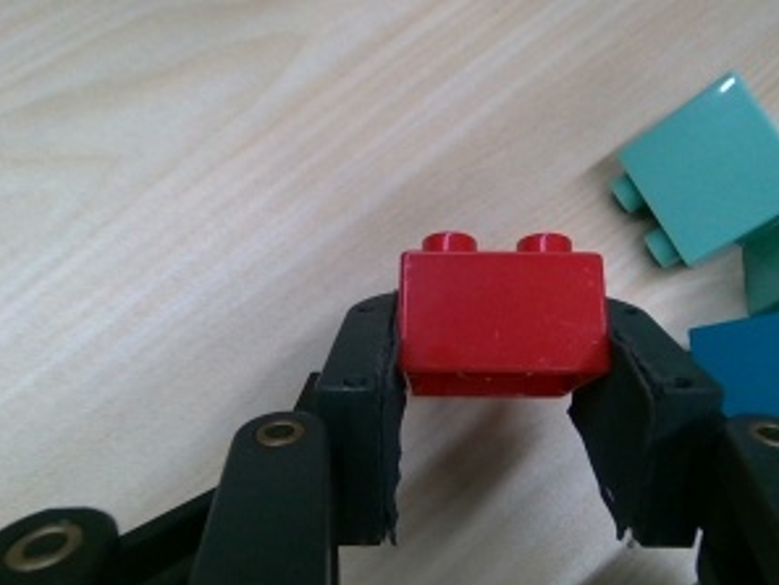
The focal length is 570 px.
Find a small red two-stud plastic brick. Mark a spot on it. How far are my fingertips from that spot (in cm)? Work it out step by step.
Where the fingertips would meet: at (491, 352), depth ≈ 11.4 cm
Small red two-stud plastic brick: at (499, 321), depth ≈ 8.7 cm
Forward = object depth - fingertip depth = 8.7 - 11.4 = -2.7 cm
Right of the fingertips ≈ -0.1 cm
Down from the fingertips ≈ -0.6 cm
Total distance = √(forward² + right² + down²) = √((-2.7)² + (-0.1)² + (-0.6)²) = 2.8 cm
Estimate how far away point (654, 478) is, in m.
0.076
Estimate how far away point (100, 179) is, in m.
0.131
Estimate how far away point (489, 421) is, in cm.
12.4
